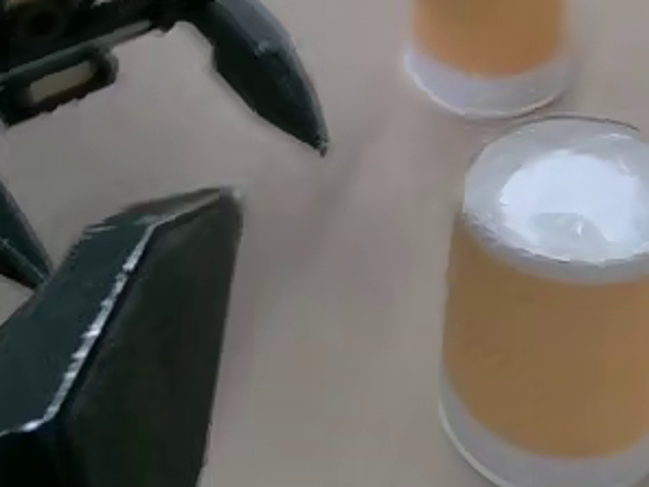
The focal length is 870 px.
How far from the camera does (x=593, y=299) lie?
7.38 inches

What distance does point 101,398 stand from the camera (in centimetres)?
6.7

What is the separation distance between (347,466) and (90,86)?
13.1cm

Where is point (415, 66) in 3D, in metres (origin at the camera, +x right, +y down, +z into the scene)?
(0.038, -0.074, 0.358)

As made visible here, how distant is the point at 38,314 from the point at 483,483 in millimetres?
192

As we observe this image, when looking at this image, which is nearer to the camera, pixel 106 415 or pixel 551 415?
pixel 106 415

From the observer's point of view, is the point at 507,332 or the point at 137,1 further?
the point at 137,1

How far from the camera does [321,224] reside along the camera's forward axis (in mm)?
316

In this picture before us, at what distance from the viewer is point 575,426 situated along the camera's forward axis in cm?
21.2

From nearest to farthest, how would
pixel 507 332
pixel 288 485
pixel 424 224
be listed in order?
pixel 507 332 → pixel 288 485 → pixel 424 224

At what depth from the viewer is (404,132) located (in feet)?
1.142

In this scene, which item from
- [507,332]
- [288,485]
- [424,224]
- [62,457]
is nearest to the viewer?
[62,457]

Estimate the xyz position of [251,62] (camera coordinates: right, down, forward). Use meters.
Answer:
(-0.021, -0.053, 0.256)

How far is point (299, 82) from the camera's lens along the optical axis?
25.6cm

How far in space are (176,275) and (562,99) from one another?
298 millimetres

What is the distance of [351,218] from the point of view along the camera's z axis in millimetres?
317

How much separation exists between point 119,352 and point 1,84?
7.29 inches

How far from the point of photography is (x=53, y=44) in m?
0.241

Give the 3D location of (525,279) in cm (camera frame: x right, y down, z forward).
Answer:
(4.5, 0.8, 19.2)

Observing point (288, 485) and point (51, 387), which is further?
point (288, 485)

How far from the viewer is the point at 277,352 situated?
0.915 feet

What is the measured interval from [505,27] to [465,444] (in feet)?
0.502

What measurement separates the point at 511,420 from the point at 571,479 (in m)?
0.025
